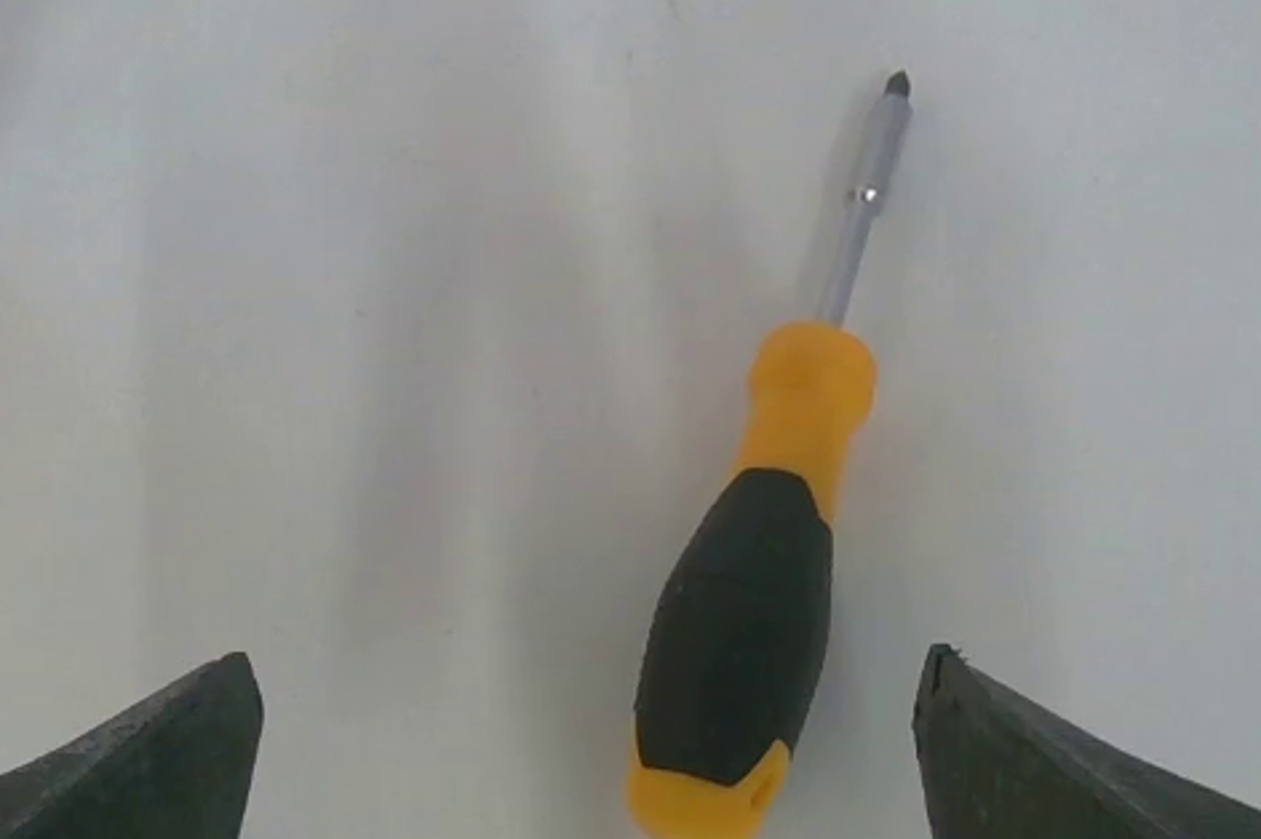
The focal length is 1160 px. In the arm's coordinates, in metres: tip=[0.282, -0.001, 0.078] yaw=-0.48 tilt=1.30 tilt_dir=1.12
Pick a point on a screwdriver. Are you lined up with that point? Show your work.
Screwdriver: pixel (736, 642)
Going straight down, the gripper lands at: (622, 770)
Offset right in the picture ≈ 0.020 m
Offset up in the picture ≈ 0.020 m
Picture right, in the arm's axes = (cos(yaw), sin(yaw)) = (cos(-0.48), sin(-0.48)) = (0.887, -0.462)
Picture up, in the arm's axes = (-sin(yaw), cos(yaw)) = (0.462, 0.887)
Move = offset right · picture right + offset up · picture up = 0.020 · (0.887, -0.462) + 0.020 · (0.462, 0.887) = (0.027, 0.009) m
New position = tip + move = (0.282, -0.001) + (0.027, 0.009) = (0.309, 0.008) m
Distance to move = √(0.027² + 0.009²) = 0.028 m
Lined up (within 0.02 m)? 0.028 ≥ 0.02, so no
